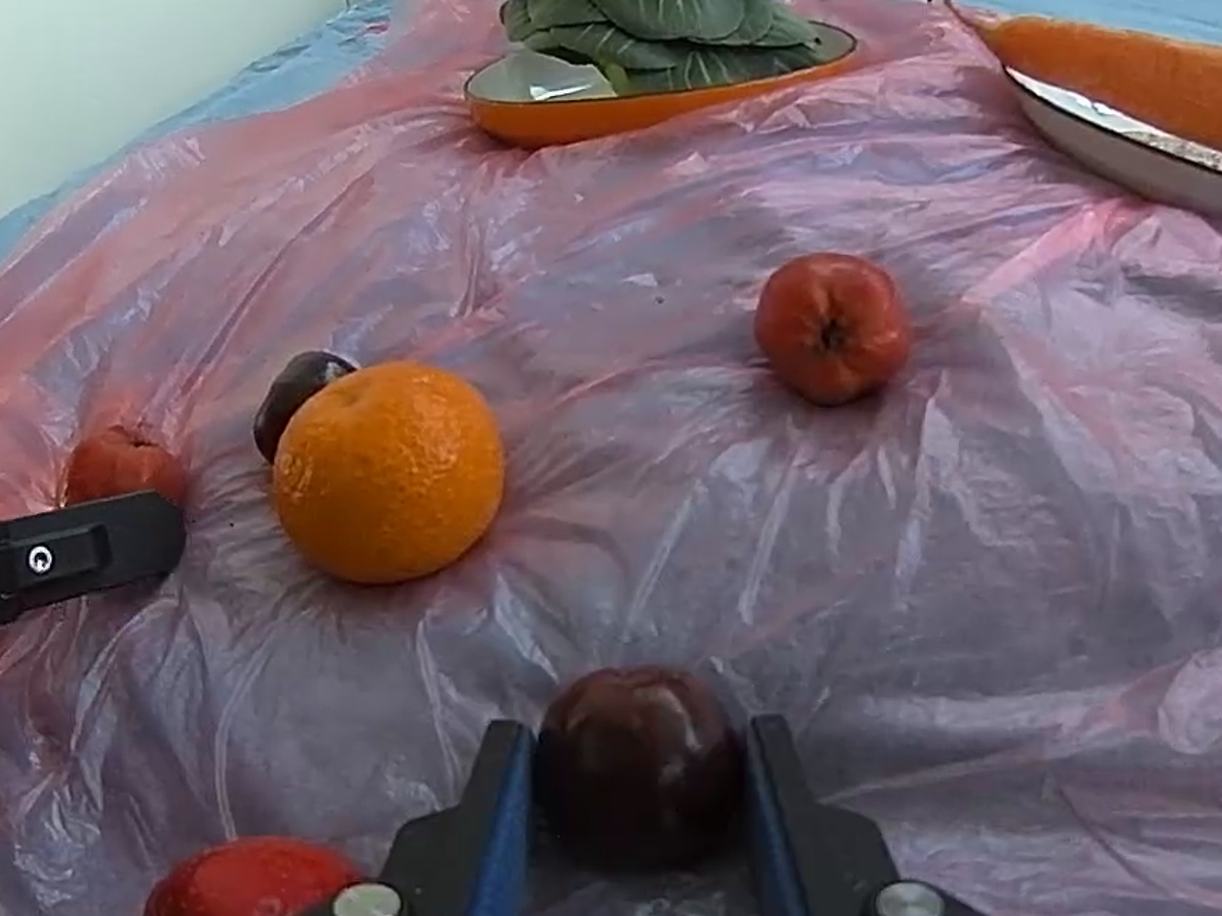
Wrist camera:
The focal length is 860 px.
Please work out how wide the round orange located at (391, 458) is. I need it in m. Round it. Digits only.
0.04
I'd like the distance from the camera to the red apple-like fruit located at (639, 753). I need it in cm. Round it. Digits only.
11
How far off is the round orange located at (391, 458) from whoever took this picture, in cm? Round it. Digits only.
15
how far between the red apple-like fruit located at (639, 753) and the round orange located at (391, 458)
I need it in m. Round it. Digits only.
0.07
